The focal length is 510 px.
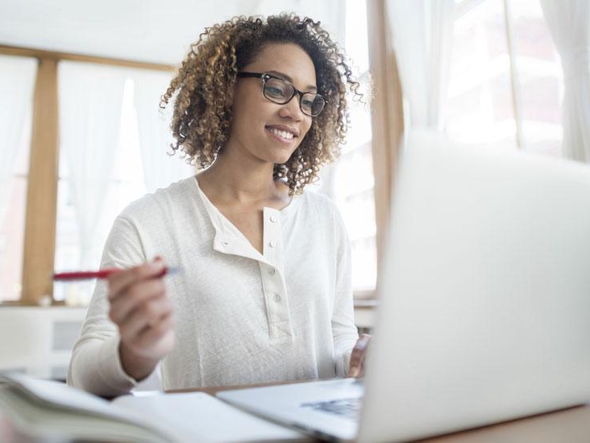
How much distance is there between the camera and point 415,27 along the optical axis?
259 centimetres

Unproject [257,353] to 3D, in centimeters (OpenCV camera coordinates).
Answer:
(-8, 28, 110)

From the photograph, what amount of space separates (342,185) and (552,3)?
192cm

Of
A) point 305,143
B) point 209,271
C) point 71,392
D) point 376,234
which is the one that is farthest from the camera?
point 376,234

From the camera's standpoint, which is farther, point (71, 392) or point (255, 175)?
point (255, 175)

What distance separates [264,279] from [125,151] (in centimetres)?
465

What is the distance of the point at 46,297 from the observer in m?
4.83

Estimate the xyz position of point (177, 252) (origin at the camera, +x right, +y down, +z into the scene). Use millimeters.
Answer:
(-260, 70, 1121)

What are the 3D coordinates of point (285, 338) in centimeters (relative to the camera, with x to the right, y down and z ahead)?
(-2, 26, 112)

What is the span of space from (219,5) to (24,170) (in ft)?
8.19

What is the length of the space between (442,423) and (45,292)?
5120 mm

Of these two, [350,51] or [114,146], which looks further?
[114,146]

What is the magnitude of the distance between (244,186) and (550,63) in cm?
148

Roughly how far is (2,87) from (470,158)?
217 inches

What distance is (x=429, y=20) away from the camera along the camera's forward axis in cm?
253

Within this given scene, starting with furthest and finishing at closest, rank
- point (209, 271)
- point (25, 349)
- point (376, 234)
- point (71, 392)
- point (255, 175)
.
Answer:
point (25, 349), point (376, 234), point (255, 175), point (209, 271), point (71, 392)

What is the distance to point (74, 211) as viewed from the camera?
16.6ft

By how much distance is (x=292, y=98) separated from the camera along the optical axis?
1.26 m

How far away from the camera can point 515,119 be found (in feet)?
7.17

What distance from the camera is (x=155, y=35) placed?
4892 millimetres

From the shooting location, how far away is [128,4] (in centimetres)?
430

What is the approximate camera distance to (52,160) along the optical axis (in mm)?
5017

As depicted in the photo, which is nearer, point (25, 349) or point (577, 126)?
point (577, 126)
